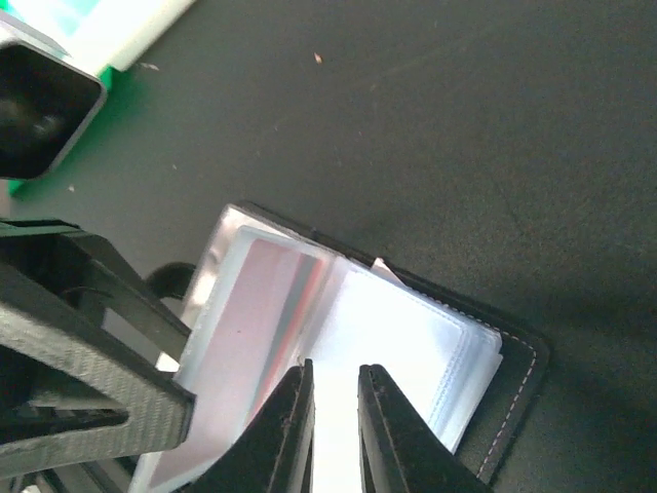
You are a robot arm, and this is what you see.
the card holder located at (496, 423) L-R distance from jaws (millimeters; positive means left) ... -50
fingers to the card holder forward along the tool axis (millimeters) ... 17
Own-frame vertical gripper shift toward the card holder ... down
